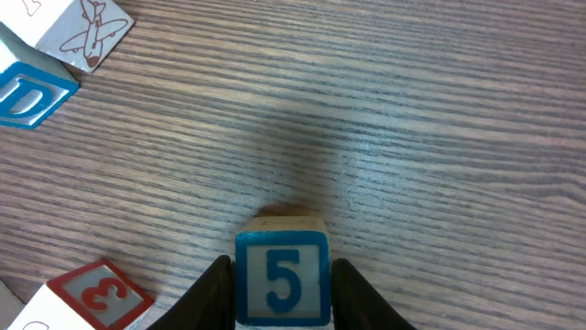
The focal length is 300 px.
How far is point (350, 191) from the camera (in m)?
0.12
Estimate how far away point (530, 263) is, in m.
0.12
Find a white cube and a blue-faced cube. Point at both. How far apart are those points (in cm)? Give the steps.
White cube: pixel (74, 28), depth: about 10.9 cm
Blue-faced cube: pixel (281, 242), depth: about 9.0 cm
Difference in the image plane: about 10.6 cm
Depth difference = 10.9 - 9.0 = 1.9 cm
Straight-line distance = sqrt(difference in the image plane^2 + depth difference^2) = sqrt(10.6^2 + 1.9^2) = 10.8 cm
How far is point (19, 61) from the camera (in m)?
0.10
